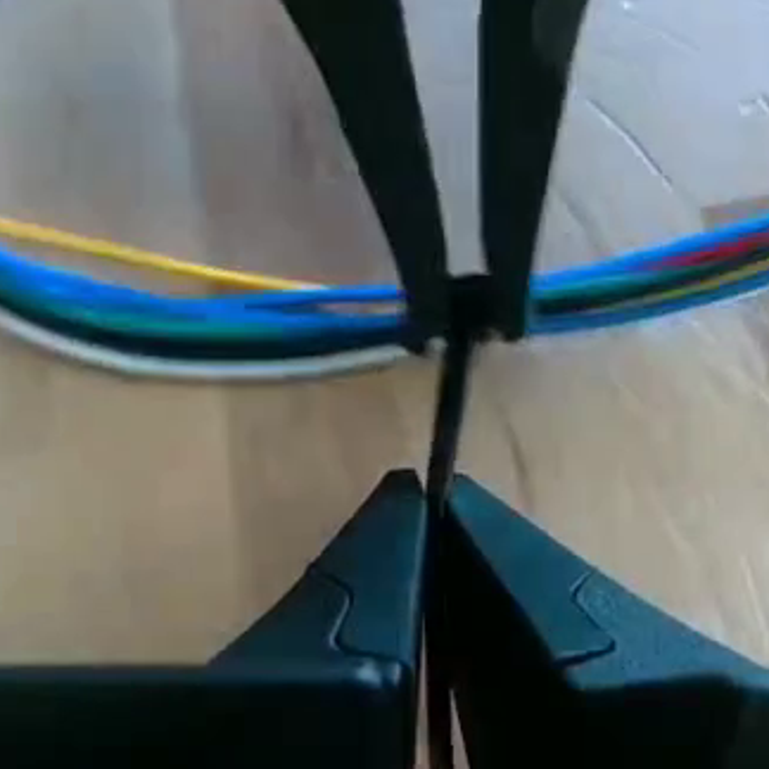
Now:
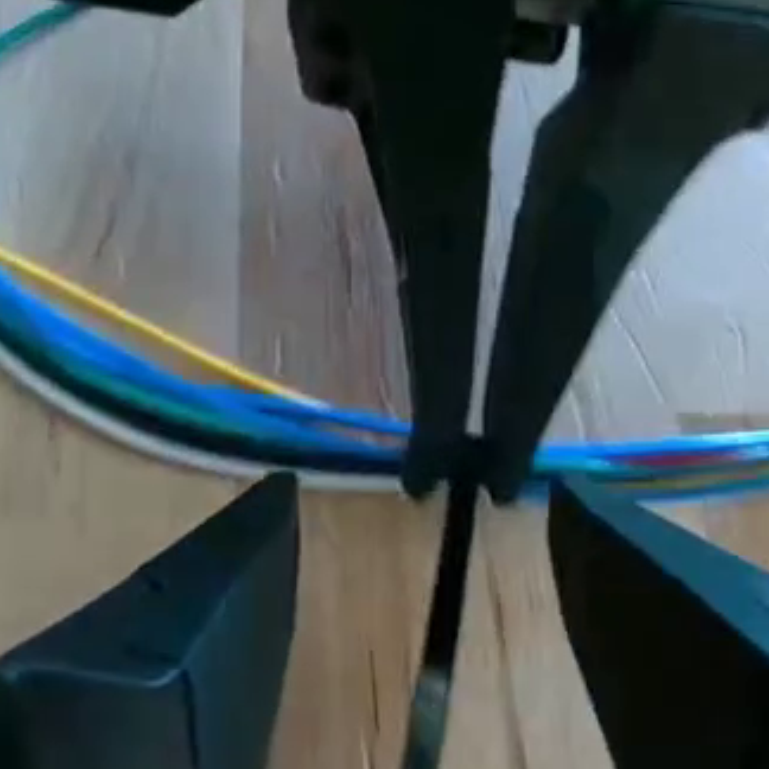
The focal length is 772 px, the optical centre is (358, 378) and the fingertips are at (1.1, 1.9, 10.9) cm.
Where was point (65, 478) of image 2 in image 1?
[66, 415]
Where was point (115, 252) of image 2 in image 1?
[82, 192]
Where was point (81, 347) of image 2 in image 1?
[67, 290]
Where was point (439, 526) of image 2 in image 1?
[435, 383]
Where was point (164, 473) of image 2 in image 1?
[166, 390]
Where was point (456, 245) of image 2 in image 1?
[379, 85]
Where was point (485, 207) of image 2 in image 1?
[405, 41]
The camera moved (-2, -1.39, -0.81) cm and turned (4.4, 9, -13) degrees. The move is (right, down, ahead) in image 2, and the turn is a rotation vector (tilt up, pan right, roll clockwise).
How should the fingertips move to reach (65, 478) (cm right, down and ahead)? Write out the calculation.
Same point in image 1: (66, 415)
Lens distortion: small
Corrected for the turn = (66, 415) rotated by (-4.4, -9, 13) degrees = (-91, 393)
Shift in x = -91 - 65 = -156 px
Pixels from centre = -91 - 358 = -449 px
Depth = (focal length · move right - pixels from centre · move ahead) / shift = (772 · (-2) - (-449) · (-0.81)) / (-156) = (-1544 - 363.69) / (-156) = -1907.69 / (-156) = 12.2 cm
Right of the camera = (x - centre x) · depth / focal length = (65 - 358) · 12.2 / 772 = -4.6 cm
Down from the camera = (y - centre y) · depth / focal length = (478 - 378) · 12.2 / 772 = 1.6 cm
From the fingertips = (right, down, depth) - fingertips = (-4.6, 1.6, 12.2) - (1.1, 1.9, 10.9) = (-5.7, -0.3, 1.3) cm
Would the fingertips close on that exact spot? no
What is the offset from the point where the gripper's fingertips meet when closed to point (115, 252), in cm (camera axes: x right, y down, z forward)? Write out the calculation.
Same point in image 1: (82, 192)
Lens distortion: small
Corrected for the turn = (82, 192) rotated by (-4.4, -9, 13) degrees = (-10, 169)
Shift in x = -10 - 115 = -125 px
Pixels from centre = -10 - 358 = -368 px
Depth = (focal length · move right - pixels from centre · move ahead) / shift = (772 · (-2) - (-368) · (-0.81)) / (-125) = (-1544 - 298.08) / (-125) = -1842.08 / (-125) = 14.7 cm
Right of the camera = (x - centre x) · depth / focal length = (115 - 358) · 14.7 / 772 = -4.6 cm
Down from the camera = (y - centre y) · depth / focal length = (252 - 378) · 14.7 / 772 = -2.4 cm
From the fingertips = (right, down, depth) - fingertips = (-4.6, -2.4, 14.7) - (1.1, 1.9, 10.9) = (-5.7, -4.3, 3.8) cm
Would the fingertips close on that exact spot? no
